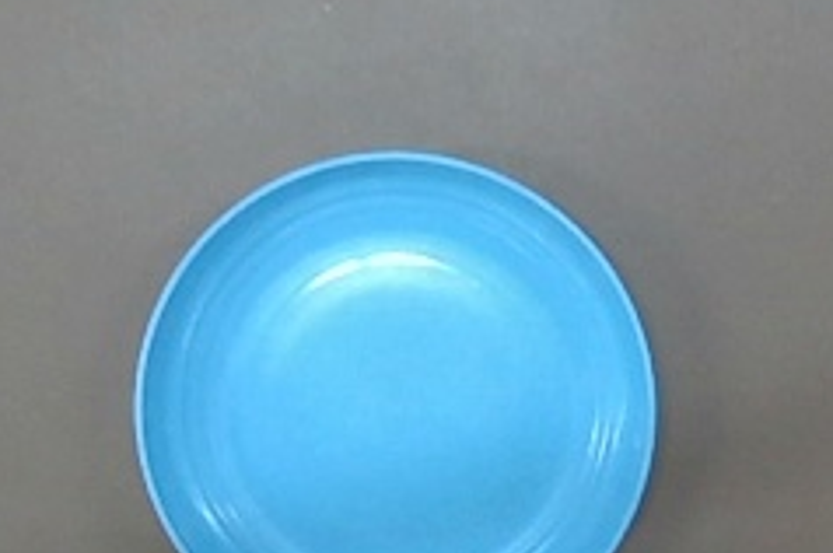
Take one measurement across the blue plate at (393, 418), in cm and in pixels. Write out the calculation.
Real size ~ 19.5 cm
Edge pixels: (138, 411), (652, 411)
Size in pixels = 652 - 138 = 514 px
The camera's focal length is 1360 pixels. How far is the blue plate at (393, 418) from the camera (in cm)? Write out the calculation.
Depth = focal length * real size / size in pixels = 1360 * 19.5 / 514 = 51.6 cm
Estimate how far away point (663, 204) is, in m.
0.528
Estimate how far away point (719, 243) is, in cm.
52.9
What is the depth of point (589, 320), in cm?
52.0
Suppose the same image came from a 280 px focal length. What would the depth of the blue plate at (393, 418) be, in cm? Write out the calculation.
Depth = focal length * real size / size in pixels = 280 * 19.5 / 514 = 10.6 cm
